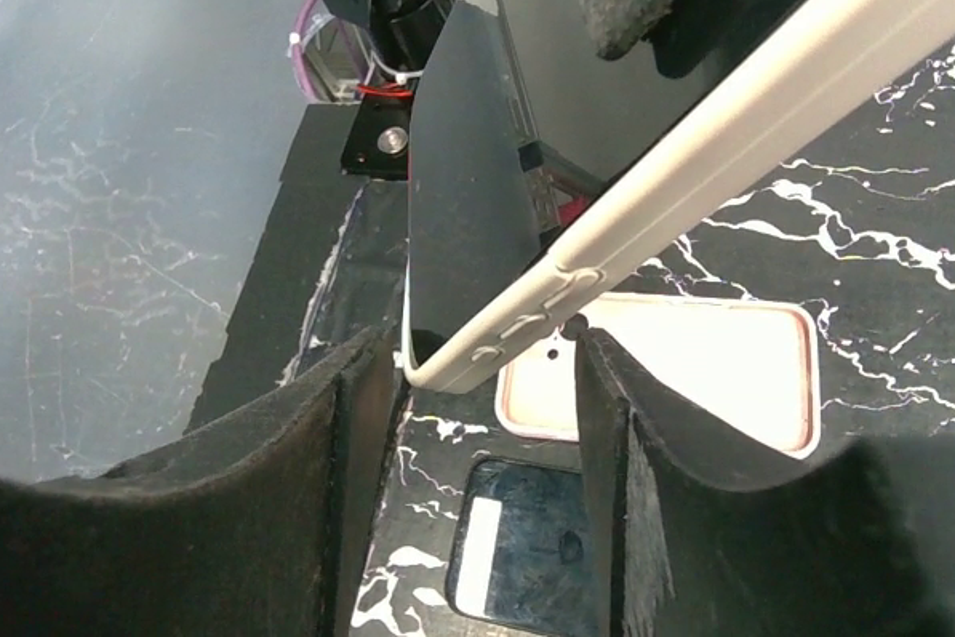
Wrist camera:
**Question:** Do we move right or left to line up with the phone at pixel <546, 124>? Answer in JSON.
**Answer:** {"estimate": "right"}

